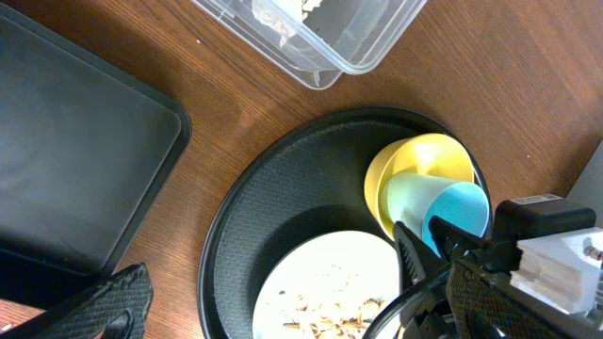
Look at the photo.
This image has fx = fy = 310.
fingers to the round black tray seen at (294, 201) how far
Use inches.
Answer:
8.9 inches
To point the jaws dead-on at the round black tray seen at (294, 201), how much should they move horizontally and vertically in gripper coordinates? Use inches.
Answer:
0.3 inches to the left; 3.8 inches down
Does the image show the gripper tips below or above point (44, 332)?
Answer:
above
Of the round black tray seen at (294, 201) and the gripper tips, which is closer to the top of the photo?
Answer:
the round black tray seen at (294, 201)
